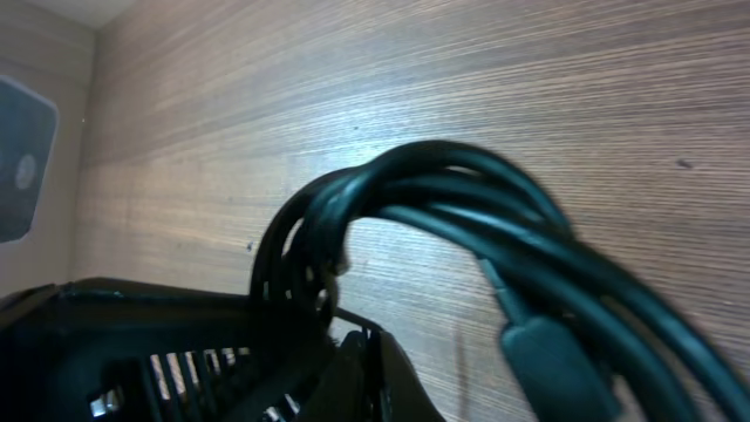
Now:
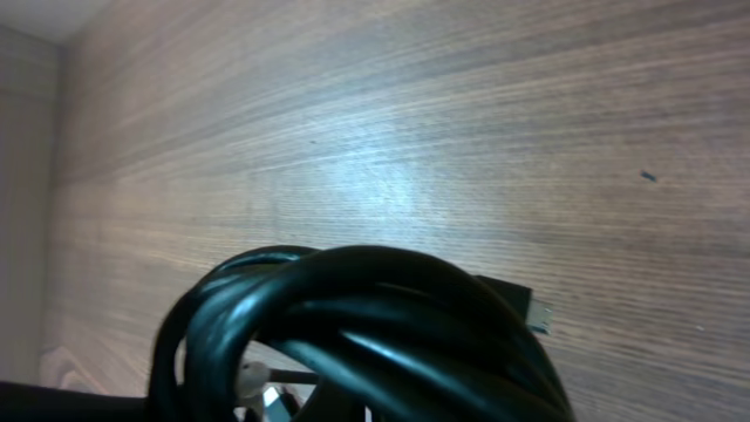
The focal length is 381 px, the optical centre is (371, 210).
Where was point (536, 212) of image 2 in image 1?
[574, 196]
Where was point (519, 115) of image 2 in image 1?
[562, 106]
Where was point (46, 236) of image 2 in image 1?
[74, 214]
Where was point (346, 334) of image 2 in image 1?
moved
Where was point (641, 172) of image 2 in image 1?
[678, 160]
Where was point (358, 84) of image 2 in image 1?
[403, 75]
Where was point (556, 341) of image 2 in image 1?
hidden
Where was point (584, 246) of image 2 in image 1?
[619, 227]
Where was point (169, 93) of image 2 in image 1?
[209, 78]
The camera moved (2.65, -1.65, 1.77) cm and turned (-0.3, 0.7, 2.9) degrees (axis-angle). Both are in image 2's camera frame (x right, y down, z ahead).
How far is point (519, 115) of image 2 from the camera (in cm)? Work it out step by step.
Same point in image 1: (562, 106)
Lens distortion: small
With the camera's turn undone = (562, 106) rotated by (0.3, -0.7, -2.9) degrees = (551, 95)
Disparity in x = 551 - 519 = 32 px
Pixels from centre = 551 - 371 = 180 px
Depth = (focal length · move right - pixels from centre · move ahead) / disparity = (381 · 2.65 - 180 · 1.77) / 32 = (1009.65 - 318.6) / 32 = 691.05 / 32 = 21.6 cm
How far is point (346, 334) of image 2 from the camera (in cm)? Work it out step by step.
Same point in image 1: it moved, so can't triangulate
Depth by eye ≈ 7.2 cm
